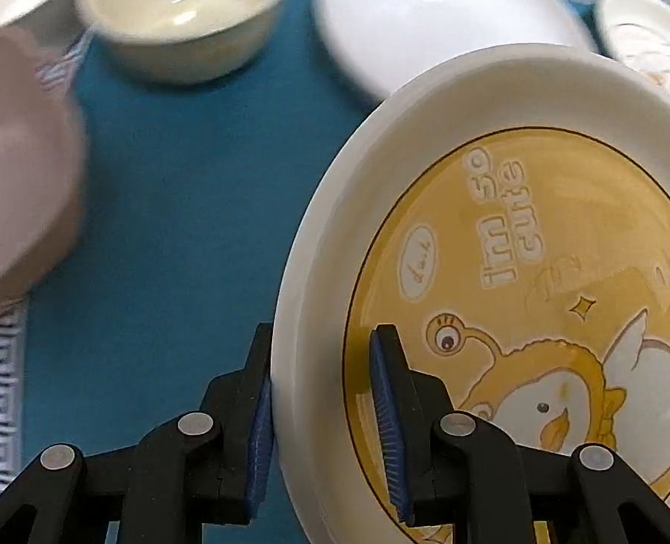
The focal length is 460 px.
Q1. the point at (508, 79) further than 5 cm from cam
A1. Yes.

